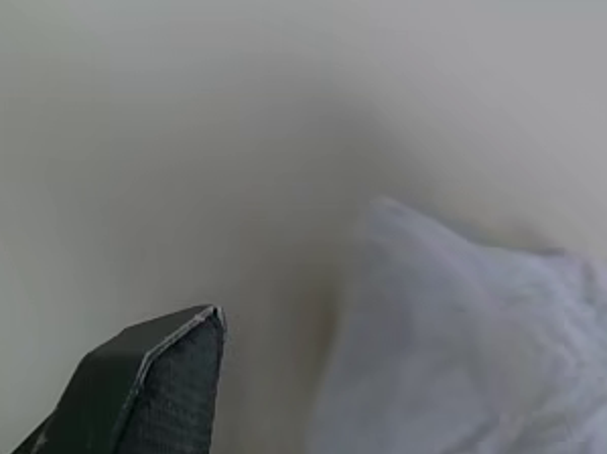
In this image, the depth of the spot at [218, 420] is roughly 10.4 cm.
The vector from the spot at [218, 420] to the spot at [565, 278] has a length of 6.5 cm.
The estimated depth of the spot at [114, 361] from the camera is 7.5 cm.
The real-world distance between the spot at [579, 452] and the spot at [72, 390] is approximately 7.1 cm.
